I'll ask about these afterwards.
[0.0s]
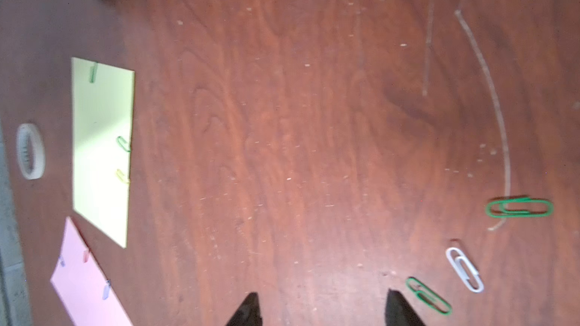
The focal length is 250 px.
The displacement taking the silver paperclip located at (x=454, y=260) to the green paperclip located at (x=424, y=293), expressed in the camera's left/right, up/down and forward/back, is 0.014 m left, 0.022 m down and 0.009 m forward.
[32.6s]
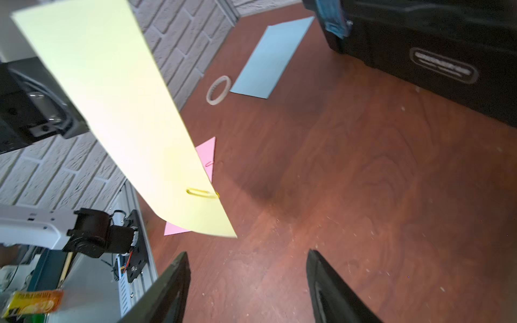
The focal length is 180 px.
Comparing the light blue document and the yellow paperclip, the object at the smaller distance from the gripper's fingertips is the yellow paperclip.
